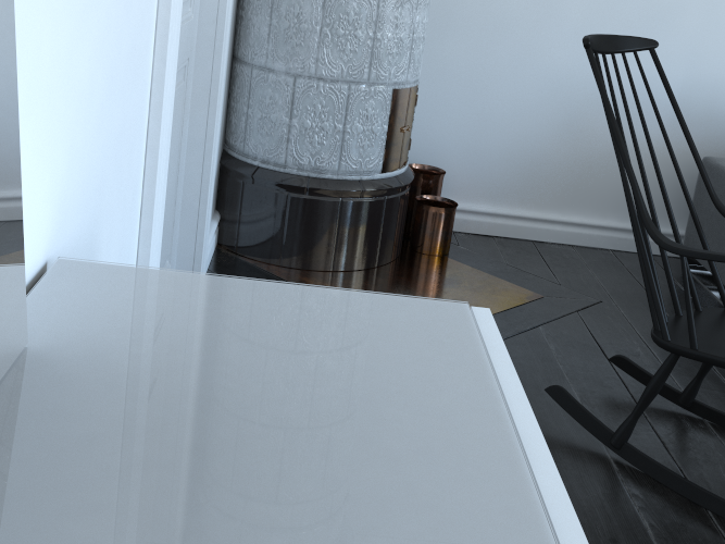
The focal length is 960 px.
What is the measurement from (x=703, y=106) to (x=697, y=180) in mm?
323

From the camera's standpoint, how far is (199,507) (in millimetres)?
9598

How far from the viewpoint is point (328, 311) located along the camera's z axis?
10.2 meters

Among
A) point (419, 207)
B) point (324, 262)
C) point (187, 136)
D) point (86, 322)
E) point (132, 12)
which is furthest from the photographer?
point (86, 322)

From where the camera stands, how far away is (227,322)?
1016 cm

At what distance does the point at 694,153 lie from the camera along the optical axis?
256 cm

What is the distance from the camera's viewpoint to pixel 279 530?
955cm

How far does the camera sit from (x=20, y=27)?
95cm

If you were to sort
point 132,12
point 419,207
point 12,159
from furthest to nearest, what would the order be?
point 419,207, point 132,12, point 12,159

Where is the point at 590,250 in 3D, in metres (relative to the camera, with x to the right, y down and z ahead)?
(0.98, -0.09, 4.10)

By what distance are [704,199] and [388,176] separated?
1.34 m

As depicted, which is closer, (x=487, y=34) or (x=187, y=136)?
(x=187, y=136)

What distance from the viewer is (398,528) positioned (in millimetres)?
9494

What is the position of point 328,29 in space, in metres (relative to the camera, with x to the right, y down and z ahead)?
(-0.11, -0.81, 3.15)

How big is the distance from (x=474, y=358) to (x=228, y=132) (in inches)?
265

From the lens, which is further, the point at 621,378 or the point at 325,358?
the point at 325,358

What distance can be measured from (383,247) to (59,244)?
2.32 m

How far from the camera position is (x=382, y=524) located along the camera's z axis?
9.52 m

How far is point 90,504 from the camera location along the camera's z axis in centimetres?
946

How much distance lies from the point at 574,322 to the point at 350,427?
6792 mm

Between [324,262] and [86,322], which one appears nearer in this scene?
[324,262]

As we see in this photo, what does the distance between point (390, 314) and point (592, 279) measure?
21.0 feet

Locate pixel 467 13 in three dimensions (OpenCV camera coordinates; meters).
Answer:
(0.43, -1.05, 3.80)
